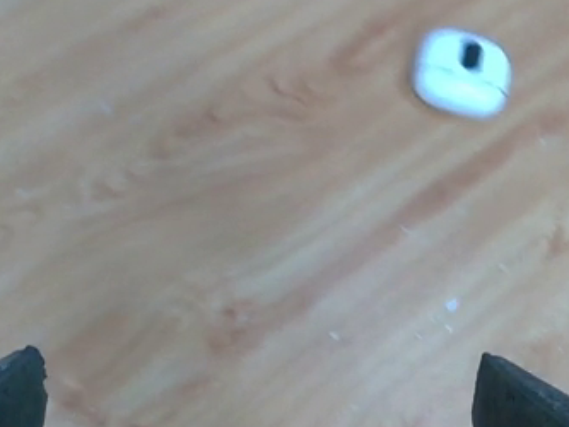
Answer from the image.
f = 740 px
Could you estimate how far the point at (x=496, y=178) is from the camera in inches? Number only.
17.3

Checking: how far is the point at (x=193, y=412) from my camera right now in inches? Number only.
14.9

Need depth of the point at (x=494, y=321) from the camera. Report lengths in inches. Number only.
16.4

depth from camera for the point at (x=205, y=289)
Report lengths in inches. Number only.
15.5

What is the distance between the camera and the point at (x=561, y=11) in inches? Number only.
18.6

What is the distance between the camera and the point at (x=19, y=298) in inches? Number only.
14.9

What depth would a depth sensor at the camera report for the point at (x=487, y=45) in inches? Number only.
17.0

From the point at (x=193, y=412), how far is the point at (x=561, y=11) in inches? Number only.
13.0

